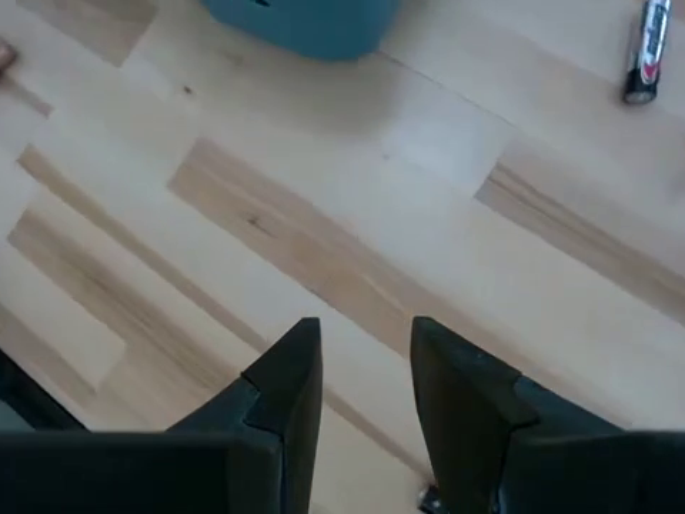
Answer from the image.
Quick one: depth of the surface at (284, 242)? Tell me briefly.

I'd estimate 10.2 in.

what's the real distance the surface at (331, 114) to the surface at (300, 309)
Tell me briefly.

Close to 4.3 in.

Any idea how far the surface at (284, 242) is from the surface at (500, 399)? Tell me briefly.

Estimated: 7.9 in.

camera to the surface at (500, 399) distance pls
Tell me briefly.

Around 2.7 in.

does the camera sit more than 20 in from the surface at (340, 290)
Reply YES or NO.

NO

Please tell me the depth of the surface at (300, 309) as seen from the camera. Tell me briefly.

That's 10.0 in.

Guess how far the surface at (331, 114) is from the lens. Tell me briefly.

Roughly 10.4 in.

